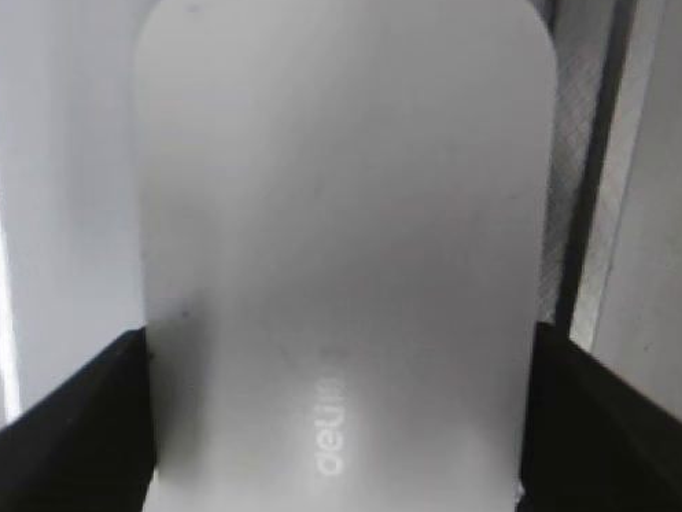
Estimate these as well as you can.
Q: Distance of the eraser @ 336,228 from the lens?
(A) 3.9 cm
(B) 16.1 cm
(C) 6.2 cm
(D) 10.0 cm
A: D
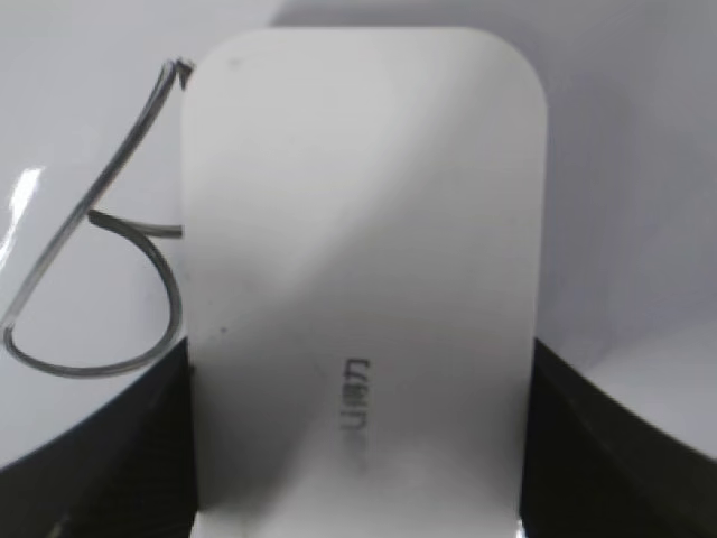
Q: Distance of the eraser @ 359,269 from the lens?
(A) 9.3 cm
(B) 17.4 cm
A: A
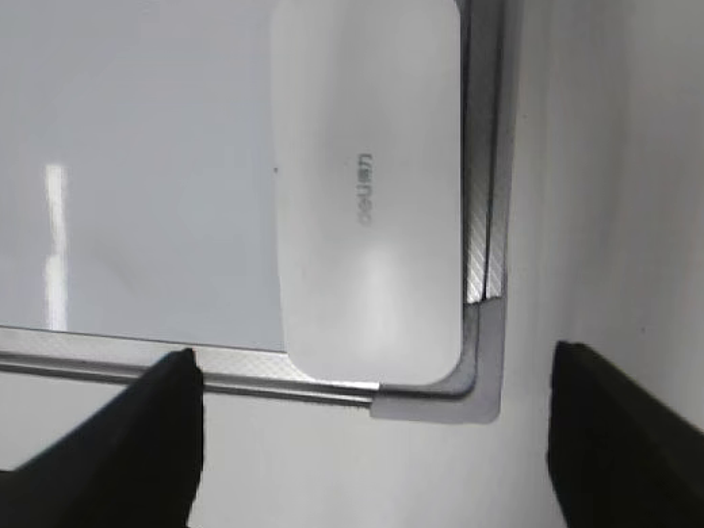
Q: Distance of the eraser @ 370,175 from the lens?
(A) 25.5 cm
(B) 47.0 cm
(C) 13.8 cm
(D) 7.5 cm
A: A
